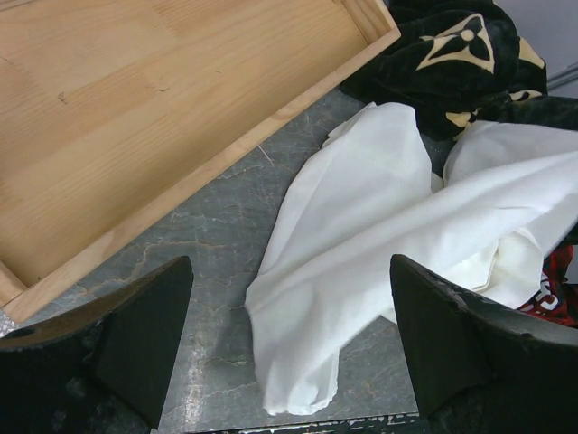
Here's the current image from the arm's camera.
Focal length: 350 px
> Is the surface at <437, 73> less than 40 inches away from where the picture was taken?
yes
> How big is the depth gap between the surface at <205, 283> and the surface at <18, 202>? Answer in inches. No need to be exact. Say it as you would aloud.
three inches
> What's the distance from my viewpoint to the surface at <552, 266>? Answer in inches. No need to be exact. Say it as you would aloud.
twenty-five inches
